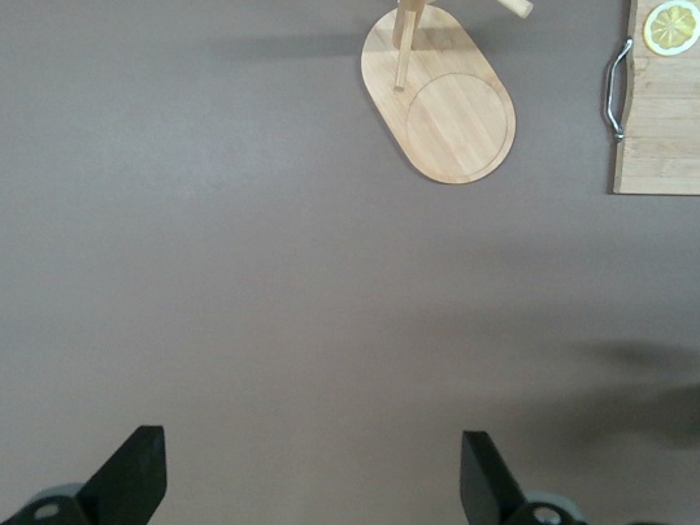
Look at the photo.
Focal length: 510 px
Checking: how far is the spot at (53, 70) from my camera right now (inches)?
Approximately 23.7 inches.

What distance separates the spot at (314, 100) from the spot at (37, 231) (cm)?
Approximately 38.8 centimetres.

